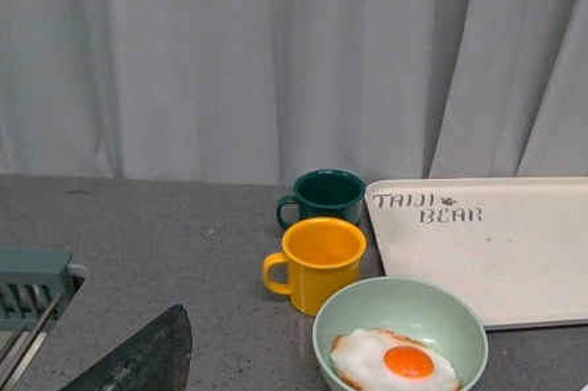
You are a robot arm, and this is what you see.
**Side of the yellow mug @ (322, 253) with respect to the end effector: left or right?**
Left

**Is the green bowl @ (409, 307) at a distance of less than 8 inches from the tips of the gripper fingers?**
No

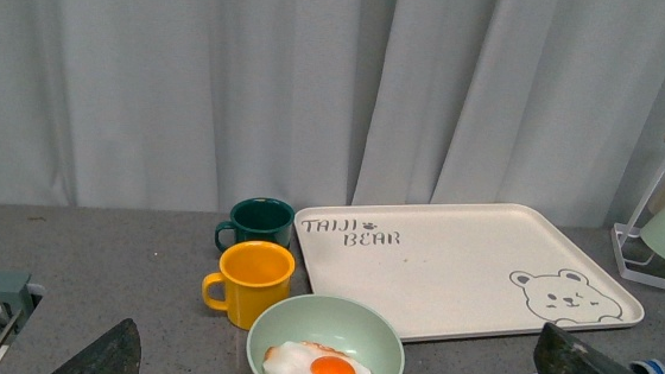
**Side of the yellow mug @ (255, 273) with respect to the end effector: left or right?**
Left

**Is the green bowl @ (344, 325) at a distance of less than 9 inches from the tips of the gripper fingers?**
No

